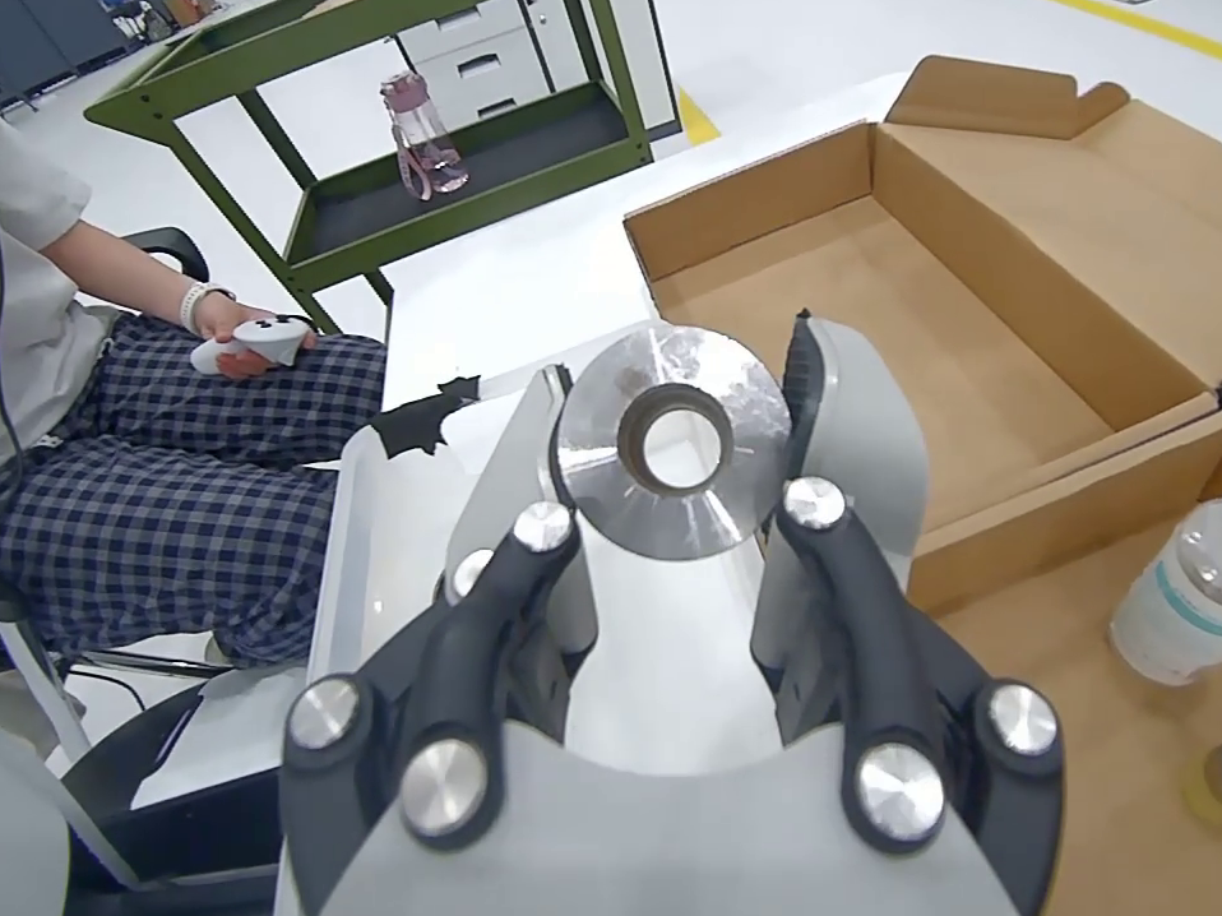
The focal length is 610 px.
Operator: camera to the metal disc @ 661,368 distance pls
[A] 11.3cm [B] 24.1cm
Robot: A
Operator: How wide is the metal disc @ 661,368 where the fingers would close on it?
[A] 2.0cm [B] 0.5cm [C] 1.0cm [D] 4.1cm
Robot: D
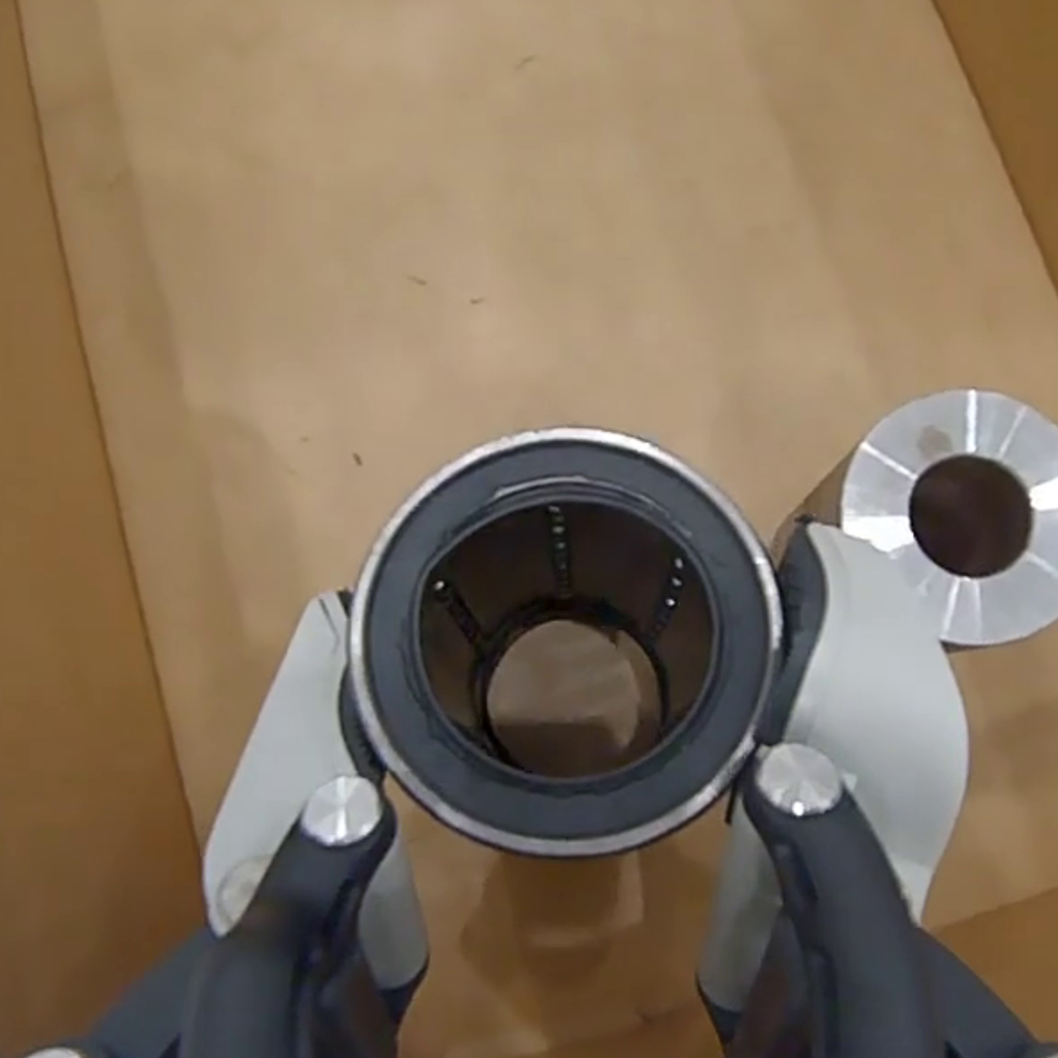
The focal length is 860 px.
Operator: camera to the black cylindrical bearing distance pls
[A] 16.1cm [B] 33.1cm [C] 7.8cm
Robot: A
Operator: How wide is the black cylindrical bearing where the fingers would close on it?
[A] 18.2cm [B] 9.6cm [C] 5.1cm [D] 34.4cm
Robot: C
